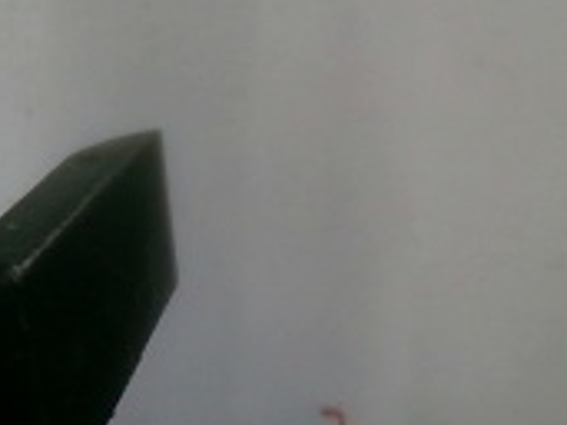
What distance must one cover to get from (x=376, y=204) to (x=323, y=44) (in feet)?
0.206

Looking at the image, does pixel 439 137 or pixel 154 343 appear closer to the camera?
pixel 439 137

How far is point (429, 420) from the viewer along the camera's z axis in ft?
0.900

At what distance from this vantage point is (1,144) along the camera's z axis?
28.4 cm

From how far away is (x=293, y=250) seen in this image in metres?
0.274

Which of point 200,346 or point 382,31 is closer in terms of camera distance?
point 382,31

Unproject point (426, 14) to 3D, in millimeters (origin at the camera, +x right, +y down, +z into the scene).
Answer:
(53, -74, 259)

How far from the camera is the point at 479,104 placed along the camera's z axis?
260 mm

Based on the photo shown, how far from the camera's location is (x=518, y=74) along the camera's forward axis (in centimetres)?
25.7

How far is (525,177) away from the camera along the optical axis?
0.260 metres

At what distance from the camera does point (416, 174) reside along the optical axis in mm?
265

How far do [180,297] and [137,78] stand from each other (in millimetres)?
84

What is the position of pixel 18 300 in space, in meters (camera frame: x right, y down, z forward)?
(-0.025, 0.008, 0.073)

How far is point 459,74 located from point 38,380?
0.705 feet

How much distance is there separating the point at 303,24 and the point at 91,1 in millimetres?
81

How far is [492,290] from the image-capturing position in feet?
0.873

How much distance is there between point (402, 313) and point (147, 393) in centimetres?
10.1

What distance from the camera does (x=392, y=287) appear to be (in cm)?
27.1

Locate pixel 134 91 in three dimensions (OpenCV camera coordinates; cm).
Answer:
(-5.5, -4.6, 27.6)

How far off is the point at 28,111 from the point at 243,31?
0.286 feet
